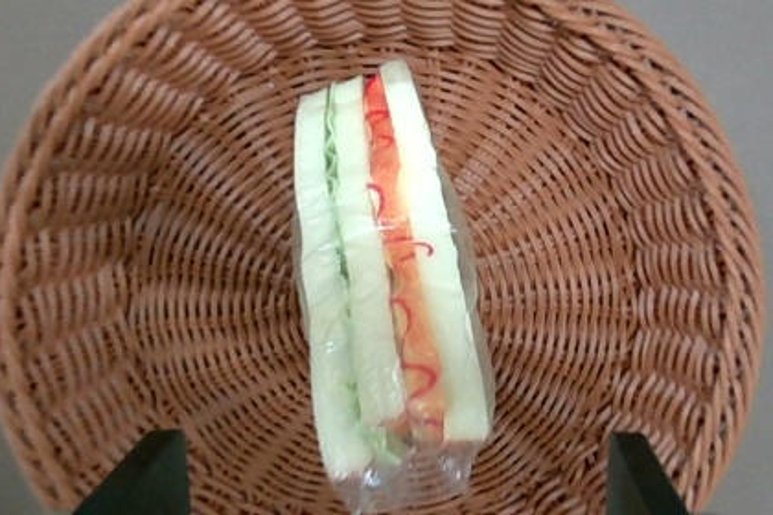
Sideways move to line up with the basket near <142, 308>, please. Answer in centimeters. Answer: Left by 12.2 centimeters.
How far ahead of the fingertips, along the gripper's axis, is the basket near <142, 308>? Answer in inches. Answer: Approx. 5.7 inches.
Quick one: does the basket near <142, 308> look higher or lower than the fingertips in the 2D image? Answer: Higher.
